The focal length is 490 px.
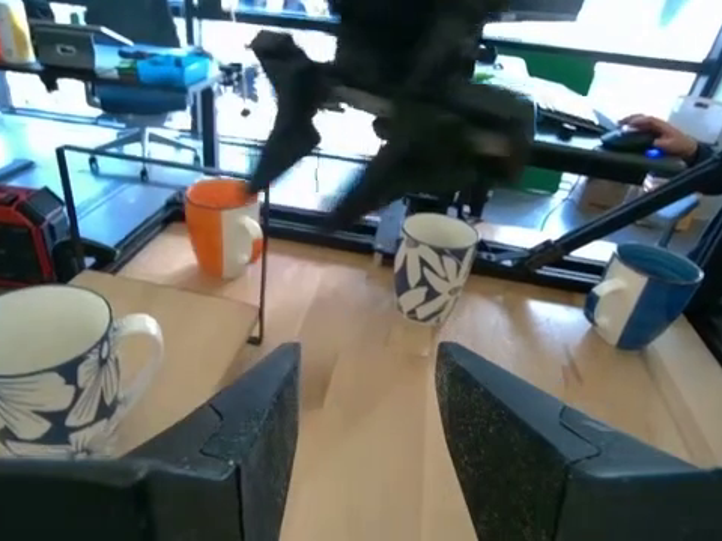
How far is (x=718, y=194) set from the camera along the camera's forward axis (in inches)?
23.48

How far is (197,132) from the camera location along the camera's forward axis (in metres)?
3.140

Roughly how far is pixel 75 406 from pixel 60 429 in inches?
0.65

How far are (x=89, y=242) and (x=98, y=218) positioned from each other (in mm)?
2068

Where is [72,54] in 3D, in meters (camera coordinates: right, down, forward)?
(-1.093, -0.820, 1.758)

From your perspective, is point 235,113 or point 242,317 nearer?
point 242,317

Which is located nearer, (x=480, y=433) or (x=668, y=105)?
(x=480, y=433)

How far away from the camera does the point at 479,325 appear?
0.583 m

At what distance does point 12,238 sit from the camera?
1624 millimetres

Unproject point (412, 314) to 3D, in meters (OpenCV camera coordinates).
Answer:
(0.057, 0.050, 0.560)

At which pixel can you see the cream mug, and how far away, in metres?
[433,269], 0.520 metres

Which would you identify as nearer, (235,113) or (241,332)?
(241,332)

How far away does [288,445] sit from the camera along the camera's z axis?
86 millimetres

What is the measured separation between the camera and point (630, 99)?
126.39 inches

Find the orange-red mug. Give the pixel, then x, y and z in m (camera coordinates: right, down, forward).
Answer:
(218,226), at (-0.159, -0.050, 0.534)

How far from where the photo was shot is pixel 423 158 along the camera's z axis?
0.251 m

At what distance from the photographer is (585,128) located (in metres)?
1.128

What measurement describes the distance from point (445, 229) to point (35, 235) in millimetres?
1628

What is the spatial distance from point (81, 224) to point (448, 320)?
7.442ft
